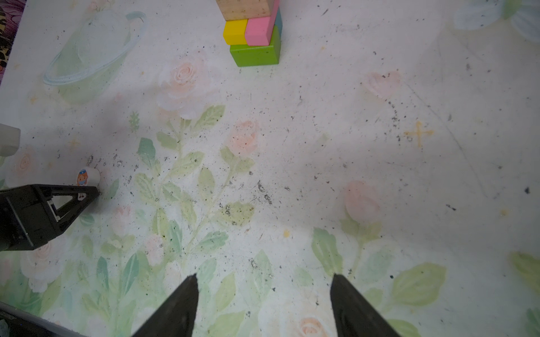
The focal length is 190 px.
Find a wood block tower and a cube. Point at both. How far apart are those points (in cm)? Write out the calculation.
Wood block tower: at (254, 25), depth ~ 22.4 cm
Cube: at (235, 27), depth ~ 23.1 cm
Gap across the image ~ 2.4 cm
Depth gap = 23.1 - 22.4 = 0.7 cm
Distance = sqrt(gap across the image**2 + depth gap**2) = sqrt(2.4**2 + 0.7**2) = 2.5 cm
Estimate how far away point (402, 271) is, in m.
0.185
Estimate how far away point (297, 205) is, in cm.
22.2
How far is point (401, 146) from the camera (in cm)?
20.2
